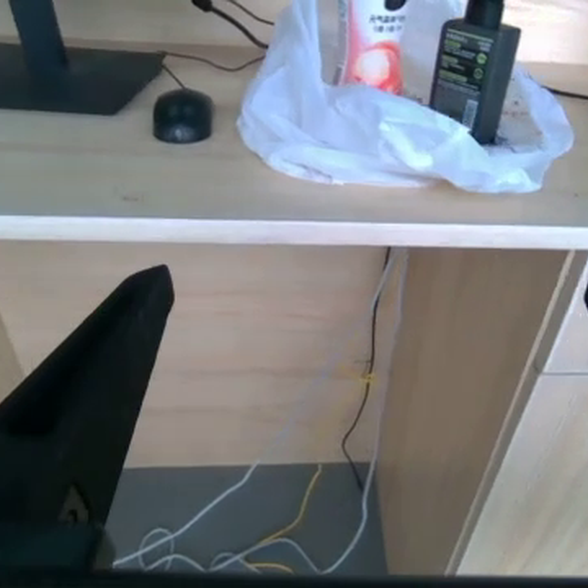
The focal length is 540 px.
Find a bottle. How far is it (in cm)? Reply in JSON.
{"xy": [477, 41], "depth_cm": 46.4}
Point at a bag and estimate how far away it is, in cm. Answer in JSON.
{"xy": [335, 133], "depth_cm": 41.3}
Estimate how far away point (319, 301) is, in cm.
102.1
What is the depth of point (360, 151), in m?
0.404
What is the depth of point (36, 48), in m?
0.571
